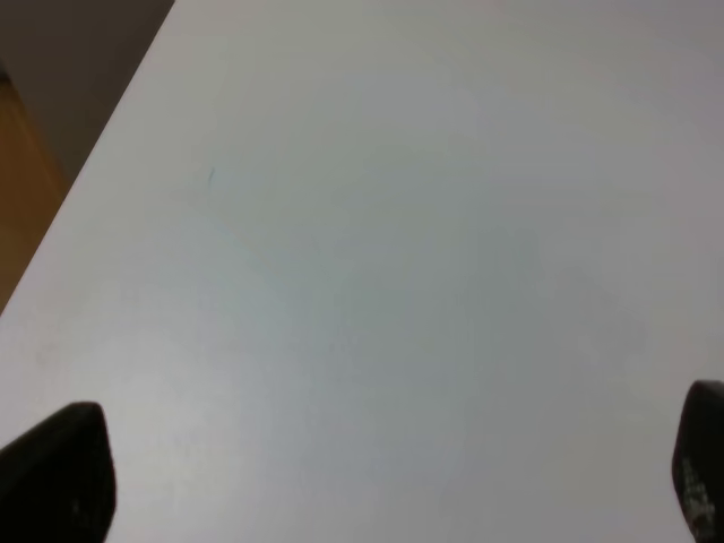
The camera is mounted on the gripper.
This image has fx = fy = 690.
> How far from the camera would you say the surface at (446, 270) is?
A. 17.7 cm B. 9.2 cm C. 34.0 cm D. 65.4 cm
C
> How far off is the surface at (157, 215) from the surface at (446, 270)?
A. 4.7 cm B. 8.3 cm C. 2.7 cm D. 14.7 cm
D
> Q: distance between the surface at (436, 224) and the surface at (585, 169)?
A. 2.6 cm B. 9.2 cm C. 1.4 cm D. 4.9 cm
B
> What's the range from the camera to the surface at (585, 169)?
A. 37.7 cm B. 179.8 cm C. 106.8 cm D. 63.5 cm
A
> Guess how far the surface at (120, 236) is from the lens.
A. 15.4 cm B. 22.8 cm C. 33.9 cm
C
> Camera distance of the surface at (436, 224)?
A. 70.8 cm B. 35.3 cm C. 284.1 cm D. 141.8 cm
B
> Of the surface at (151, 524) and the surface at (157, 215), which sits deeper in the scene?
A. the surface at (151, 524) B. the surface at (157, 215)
B
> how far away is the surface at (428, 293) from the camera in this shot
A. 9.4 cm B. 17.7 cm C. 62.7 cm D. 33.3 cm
D
